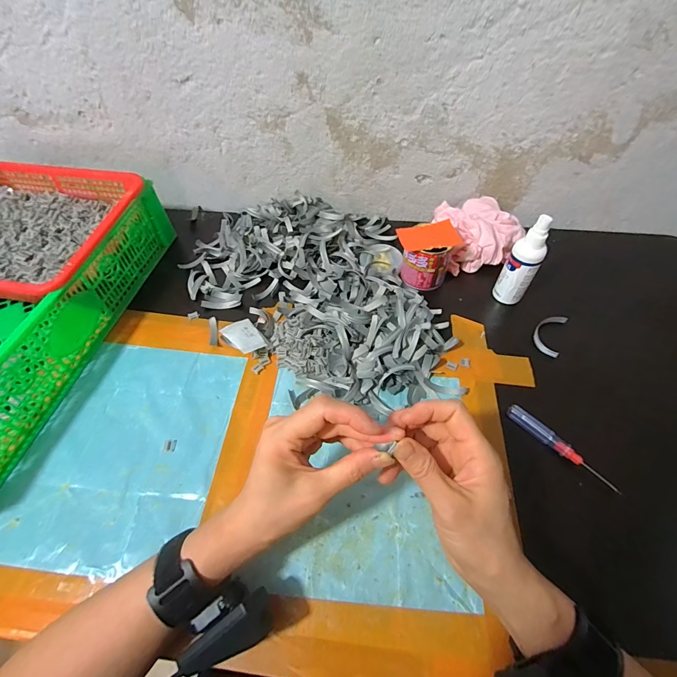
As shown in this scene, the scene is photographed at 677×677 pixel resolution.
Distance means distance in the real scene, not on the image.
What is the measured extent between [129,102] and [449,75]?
0.457 m

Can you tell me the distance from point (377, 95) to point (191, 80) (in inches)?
10.18

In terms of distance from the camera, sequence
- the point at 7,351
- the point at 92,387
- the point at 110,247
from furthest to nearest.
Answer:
the point at 110,247, the point at 92,387, the point at 7,351

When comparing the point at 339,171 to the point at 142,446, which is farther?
the point at 339,171

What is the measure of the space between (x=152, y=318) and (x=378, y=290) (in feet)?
1.047

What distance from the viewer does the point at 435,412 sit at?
26.5 cm

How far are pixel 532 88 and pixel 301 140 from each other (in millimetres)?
318

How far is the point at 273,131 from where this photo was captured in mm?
535

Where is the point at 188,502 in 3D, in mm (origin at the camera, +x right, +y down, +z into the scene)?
(-148, 162, 352)

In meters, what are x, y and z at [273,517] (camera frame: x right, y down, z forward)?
(-0.045, 0.124, 0.246)

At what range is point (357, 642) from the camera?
0.950ft

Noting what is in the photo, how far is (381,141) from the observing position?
53.0cm

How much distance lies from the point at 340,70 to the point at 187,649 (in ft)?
2.055

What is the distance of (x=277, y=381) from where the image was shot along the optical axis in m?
0.433

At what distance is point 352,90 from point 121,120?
0.362 m

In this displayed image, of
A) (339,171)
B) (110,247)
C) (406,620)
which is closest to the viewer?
(406,620)

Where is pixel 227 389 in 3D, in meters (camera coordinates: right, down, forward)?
(-0.134, 0.061, 0.429)

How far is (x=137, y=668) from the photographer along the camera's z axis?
24.6cm

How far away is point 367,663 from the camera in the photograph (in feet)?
0.926

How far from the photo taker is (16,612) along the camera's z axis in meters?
0.299

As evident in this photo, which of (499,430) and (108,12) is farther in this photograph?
(108,12)

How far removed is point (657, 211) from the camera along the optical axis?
1.865ft

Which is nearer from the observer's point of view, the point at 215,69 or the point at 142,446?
the point at 142,446
